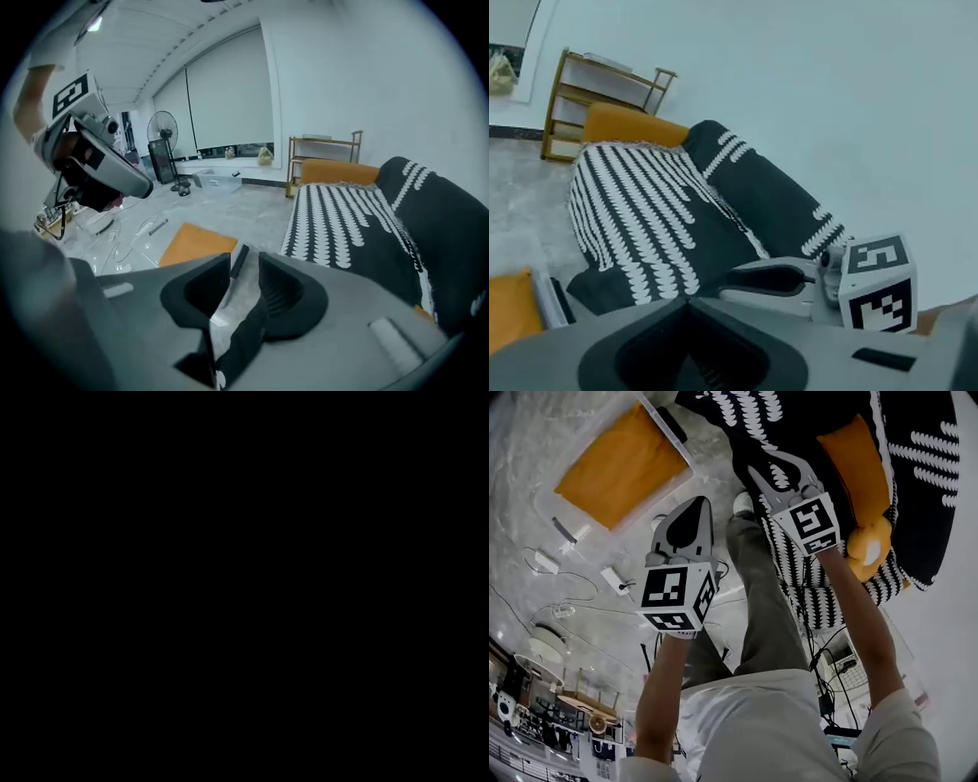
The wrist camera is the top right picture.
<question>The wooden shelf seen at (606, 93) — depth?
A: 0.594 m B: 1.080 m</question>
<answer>B</answer>
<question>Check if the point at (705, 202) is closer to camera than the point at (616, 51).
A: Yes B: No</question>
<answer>A</answer>
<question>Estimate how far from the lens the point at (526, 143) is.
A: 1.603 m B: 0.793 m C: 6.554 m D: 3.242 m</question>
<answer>B</answer>
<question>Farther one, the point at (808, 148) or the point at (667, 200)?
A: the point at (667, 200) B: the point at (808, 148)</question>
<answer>B</answer>
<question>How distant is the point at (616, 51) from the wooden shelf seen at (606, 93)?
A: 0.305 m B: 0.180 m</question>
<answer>A</answer>
